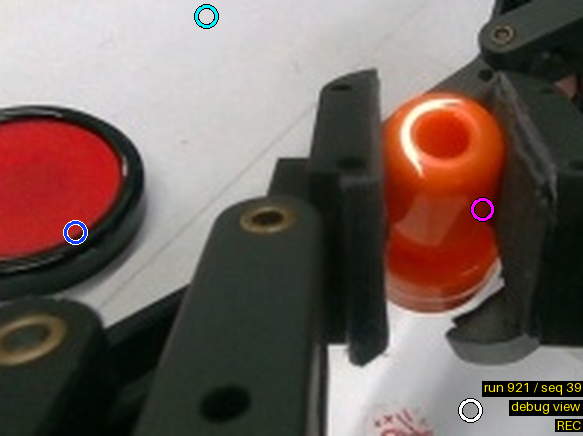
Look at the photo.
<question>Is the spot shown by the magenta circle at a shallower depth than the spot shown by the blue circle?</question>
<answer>Yes</answer>
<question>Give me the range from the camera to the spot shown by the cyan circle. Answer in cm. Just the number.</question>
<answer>28.8</answer>
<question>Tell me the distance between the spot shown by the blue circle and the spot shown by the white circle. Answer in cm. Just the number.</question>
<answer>12.3</answer>
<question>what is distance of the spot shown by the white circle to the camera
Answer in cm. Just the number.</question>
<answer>17.6</answer>
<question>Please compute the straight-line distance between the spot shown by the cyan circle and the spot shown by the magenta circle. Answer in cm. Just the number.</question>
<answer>22.3</answer>
